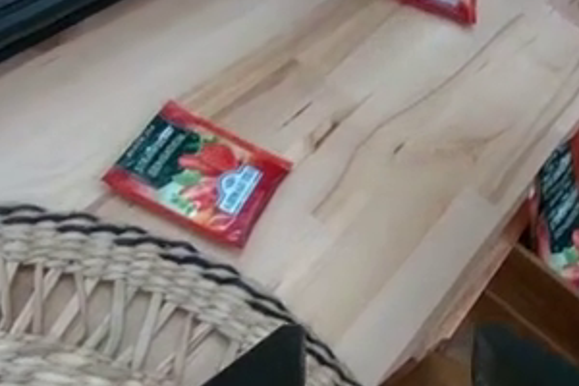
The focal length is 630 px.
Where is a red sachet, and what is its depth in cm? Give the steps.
Position in the image: (192, 172)
Edge pixels: (133, 141), (263, 208)
Apparent size = sqrt((263 - 133)^2 + (208 - 141)^2) = 146 px
Actual size ≈ 7.4 cm
Distance from the camera = focal length * actual size / apparent size = 630 * 7.4 / 146 = 31.9 cm
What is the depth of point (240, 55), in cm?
37.2
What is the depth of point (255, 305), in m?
0.287
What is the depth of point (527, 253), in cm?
28.9
